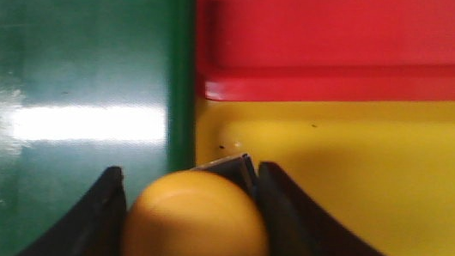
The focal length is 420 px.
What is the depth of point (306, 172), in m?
0.26
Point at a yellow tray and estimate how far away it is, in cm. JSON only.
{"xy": [383, 165], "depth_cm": 25.7}
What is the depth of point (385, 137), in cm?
25.8
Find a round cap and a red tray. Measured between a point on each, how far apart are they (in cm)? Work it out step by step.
Round cap: pixel (196, 238), depth ~ 9.5 cm
Red tray: pixel (360, 17), depth ~ 26.8 cm
Gap in the image plane ~ 13.0 cm
Depth gap = 26.8 - 9.5 = 17.3 cm
Total distance = sqrt(gap in the image plane**2 + depth gap**2) = sqrt(13.0**2 + 17.3**2) = 21.6 cm
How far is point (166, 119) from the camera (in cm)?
20.8
